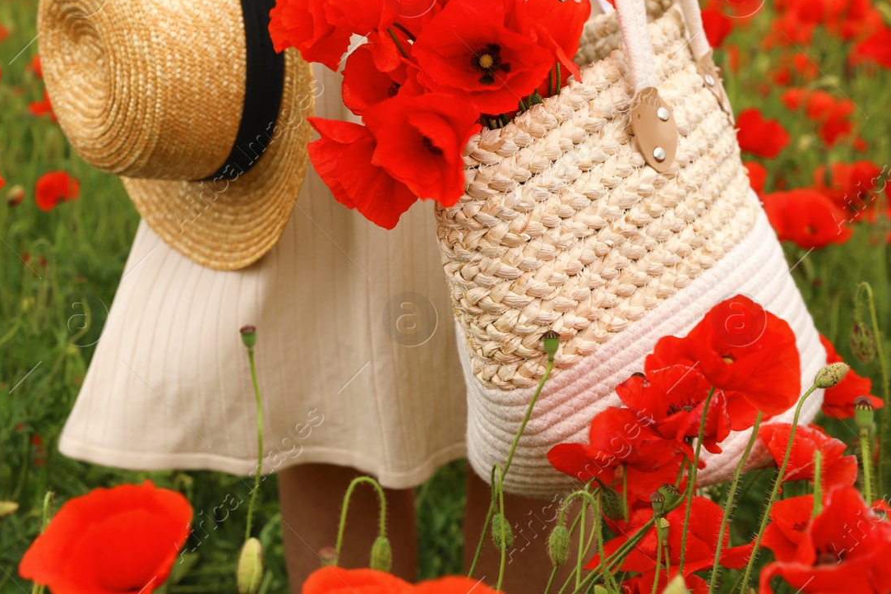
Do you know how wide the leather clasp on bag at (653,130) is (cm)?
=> 2.7 cm
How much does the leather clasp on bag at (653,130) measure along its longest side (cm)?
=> 5.5 cm
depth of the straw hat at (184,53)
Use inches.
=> 53.3 in
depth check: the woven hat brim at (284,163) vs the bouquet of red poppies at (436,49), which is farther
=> the woven hat brim
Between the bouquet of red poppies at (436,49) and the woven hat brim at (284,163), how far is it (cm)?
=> 39.2 cm
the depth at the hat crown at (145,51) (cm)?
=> 135.0 cm
